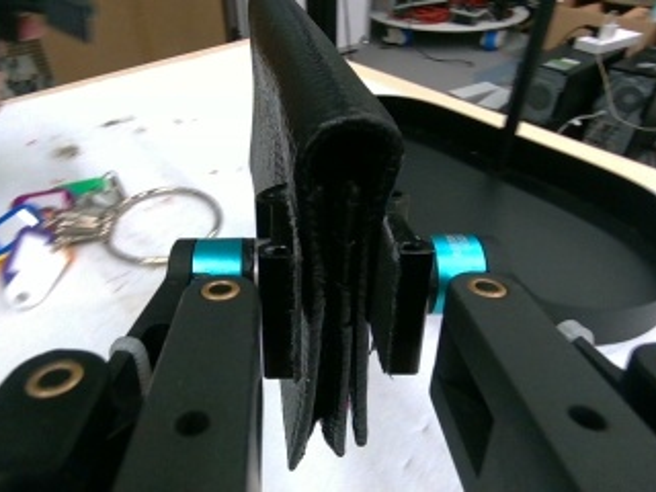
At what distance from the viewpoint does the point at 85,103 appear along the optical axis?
497mm

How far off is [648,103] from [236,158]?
153.9cm

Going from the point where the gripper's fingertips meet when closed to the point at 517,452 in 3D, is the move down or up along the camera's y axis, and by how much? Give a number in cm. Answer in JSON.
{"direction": "down", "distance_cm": 1.7}

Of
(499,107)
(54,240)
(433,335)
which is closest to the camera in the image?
(433,335)

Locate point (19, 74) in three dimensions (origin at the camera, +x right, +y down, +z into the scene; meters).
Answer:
(-1.295, -0.720, 1.755)

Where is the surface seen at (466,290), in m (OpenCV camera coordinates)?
(0.023, 0.007, 0.077)

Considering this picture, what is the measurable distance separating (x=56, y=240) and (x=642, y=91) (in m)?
1.70

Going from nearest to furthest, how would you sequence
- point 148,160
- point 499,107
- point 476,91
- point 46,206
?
point 46,206 < point 148,160 < point 499,107 < point 476,91

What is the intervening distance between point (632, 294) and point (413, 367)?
0.24 metres

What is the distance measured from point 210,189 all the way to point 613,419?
33.6cm

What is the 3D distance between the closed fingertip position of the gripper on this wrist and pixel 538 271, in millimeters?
217

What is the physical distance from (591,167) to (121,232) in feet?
1.11

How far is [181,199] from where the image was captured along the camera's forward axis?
0.34 m

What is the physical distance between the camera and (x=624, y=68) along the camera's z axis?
4.878ft

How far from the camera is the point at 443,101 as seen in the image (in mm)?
511

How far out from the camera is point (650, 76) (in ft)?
4.68

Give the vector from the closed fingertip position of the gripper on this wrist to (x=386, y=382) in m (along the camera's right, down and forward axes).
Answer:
(0.029, 0.059, 0.110)

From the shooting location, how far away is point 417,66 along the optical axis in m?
2.49

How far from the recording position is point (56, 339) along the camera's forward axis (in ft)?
0.78

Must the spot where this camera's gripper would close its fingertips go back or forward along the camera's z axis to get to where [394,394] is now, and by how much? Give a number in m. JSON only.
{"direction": "forward", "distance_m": 0.105}

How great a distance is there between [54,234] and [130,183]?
0.300ft

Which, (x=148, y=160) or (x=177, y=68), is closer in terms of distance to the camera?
(x=148, y=160)

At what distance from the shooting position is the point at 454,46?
279.5 centimetres

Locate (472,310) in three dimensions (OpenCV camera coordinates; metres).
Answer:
(0.022, 0.010, 0.072)

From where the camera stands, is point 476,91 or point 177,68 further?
point 476,91

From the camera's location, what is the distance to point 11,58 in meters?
1.71
